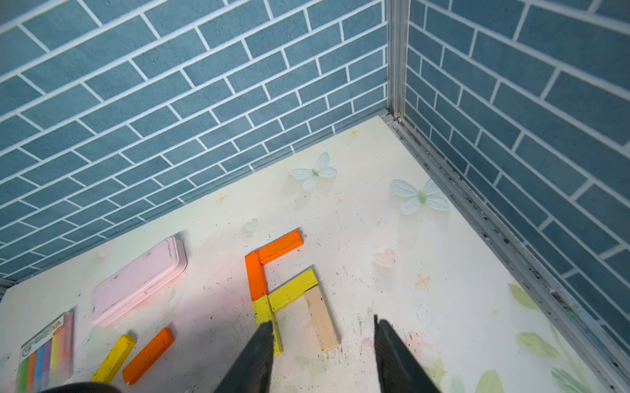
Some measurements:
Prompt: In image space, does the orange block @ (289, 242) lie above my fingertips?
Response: yes

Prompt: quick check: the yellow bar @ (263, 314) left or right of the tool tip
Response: left

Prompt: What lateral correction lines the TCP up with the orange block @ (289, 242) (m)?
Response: left: 0.059

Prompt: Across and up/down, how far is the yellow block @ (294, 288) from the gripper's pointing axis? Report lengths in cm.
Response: left: 4.4 / down: 21.2

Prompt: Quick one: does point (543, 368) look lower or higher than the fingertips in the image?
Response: lower

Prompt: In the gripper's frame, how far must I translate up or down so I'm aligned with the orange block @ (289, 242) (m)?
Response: down: 0.174

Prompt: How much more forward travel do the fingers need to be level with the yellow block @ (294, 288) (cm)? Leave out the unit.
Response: 22.5

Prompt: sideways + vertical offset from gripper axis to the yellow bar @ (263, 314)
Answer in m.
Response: left: 0.096 / down: 0.241

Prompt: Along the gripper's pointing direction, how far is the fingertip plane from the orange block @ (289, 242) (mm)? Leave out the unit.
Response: 300

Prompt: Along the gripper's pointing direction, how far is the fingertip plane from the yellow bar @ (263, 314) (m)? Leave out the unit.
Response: 0.198

